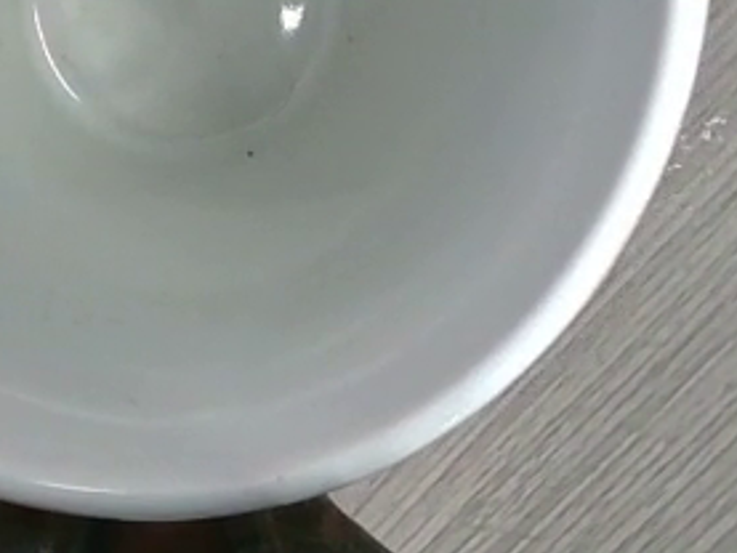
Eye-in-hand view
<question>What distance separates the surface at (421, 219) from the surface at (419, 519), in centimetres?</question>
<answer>approximately 13 centimetres</answer>
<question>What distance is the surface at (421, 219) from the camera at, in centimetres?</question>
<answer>approximately 11 centimetres</answer>
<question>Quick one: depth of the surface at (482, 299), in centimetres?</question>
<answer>approximately 9 centimetres</answer>
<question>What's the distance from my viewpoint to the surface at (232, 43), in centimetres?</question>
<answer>approximately 14 centimetres</answer>
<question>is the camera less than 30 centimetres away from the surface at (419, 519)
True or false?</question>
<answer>true</answer>
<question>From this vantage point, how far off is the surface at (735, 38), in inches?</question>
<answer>approximately 8 inches</answer>
